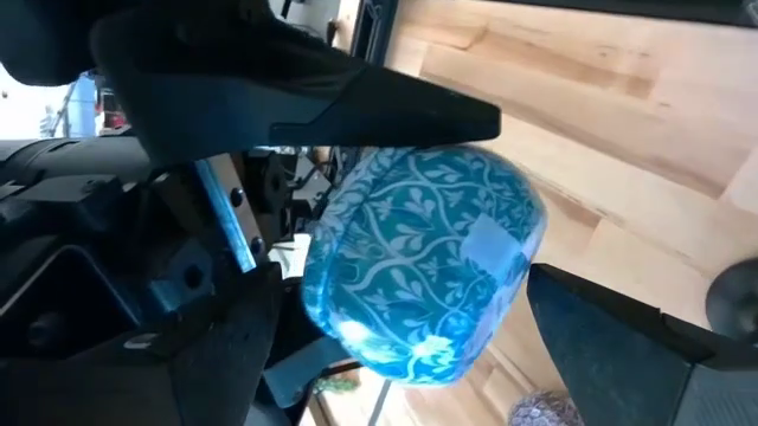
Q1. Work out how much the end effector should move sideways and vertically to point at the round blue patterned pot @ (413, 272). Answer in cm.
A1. left by 0.3 centimetres / up by 1.6 centimetres

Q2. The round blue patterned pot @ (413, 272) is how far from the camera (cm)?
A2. 8.1 centimetres

